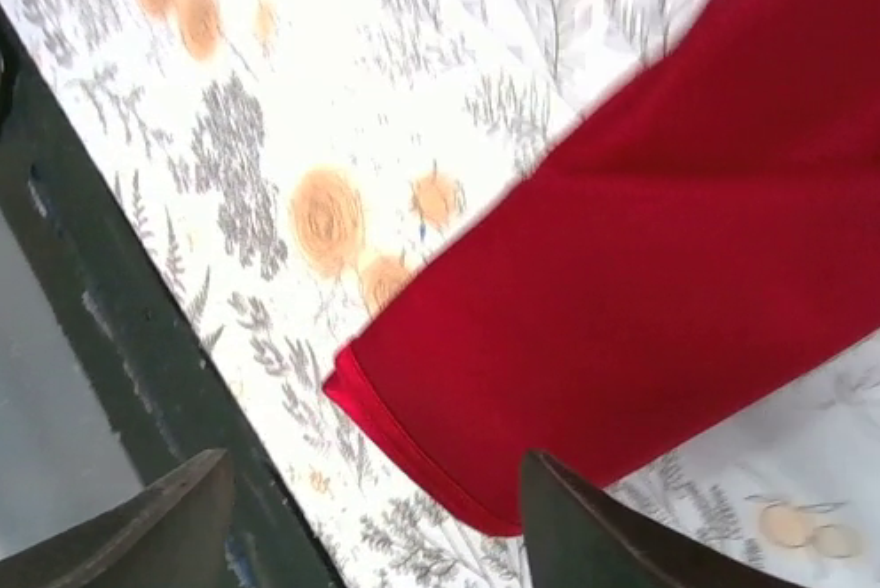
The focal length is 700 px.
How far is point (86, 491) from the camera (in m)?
0.50
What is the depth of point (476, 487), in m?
0.20
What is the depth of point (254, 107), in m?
0.28
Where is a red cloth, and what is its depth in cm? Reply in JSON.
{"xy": [740, 217], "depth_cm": 14.8}
